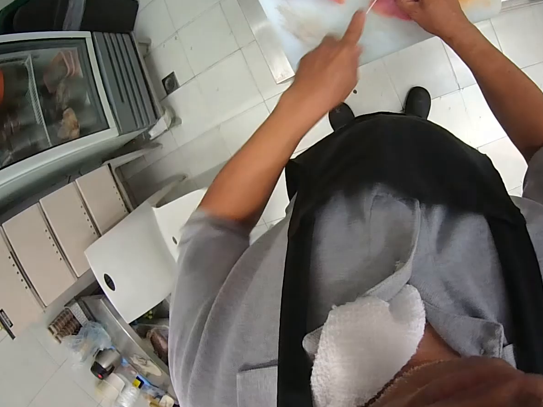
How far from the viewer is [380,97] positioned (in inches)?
44.20

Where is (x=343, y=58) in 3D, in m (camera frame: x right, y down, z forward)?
(0.082, -0.173, 0.299)

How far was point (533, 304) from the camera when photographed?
0.368 feet

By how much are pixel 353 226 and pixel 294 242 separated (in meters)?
0.047

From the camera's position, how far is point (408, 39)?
0.356 m

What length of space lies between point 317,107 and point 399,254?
8.35 inches

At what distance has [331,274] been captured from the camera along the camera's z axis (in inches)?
6.98

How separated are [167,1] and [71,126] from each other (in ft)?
2.882

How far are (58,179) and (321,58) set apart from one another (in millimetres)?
1641

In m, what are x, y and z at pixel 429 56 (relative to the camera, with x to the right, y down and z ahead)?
(0.685, -0.652, 0.995)

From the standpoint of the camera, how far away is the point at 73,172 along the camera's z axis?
129.7cm

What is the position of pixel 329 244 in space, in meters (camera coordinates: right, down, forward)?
(0.040, 0.029, 0.195)

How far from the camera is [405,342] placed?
119 millimetres

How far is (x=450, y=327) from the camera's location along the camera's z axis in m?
0.126

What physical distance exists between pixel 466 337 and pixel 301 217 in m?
0.156

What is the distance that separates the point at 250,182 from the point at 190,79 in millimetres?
1266

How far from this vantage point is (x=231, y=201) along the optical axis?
0.350 m

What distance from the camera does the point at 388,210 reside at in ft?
0.626
